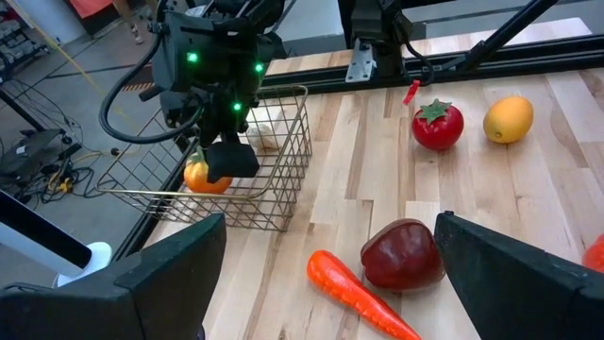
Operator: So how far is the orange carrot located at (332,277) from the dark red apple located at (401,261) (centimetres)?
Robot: It comes to 8.0 centimetres.
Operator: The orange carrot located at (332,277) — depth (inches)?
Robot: 13.4 inches, roughly.
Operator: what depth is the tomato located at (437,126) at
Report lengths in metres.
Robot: Approximately 0.431 metres.
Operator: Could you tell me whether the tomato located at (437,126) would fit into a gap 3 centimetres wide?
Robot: No
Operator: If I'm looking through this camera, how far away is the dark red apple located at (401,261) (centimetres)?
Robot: Around 30.3 centimetres.
